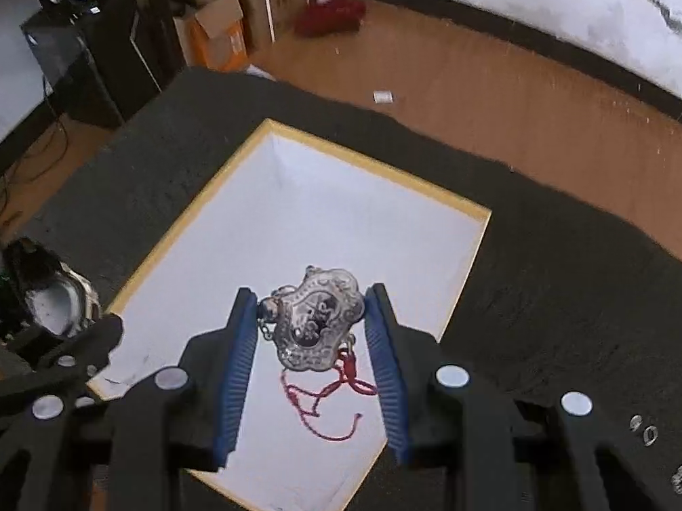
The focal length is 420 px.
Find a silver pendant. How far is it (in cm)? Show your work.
Position in the image: (308, 321)
Opposite edges: (276, 348), (359, 290)
Span in the image = √((359 − 276)² + (348 − 290)²) = 101 px
True span ≈ 3.0 cm
Depth = focal length × true span ÷ span in the image = 420 × 3.0 ÷ 101 = 12.5 cm
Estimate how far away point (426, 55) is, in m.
1.379
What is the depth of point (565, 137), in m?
1.144
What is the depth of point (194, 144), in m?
0.559
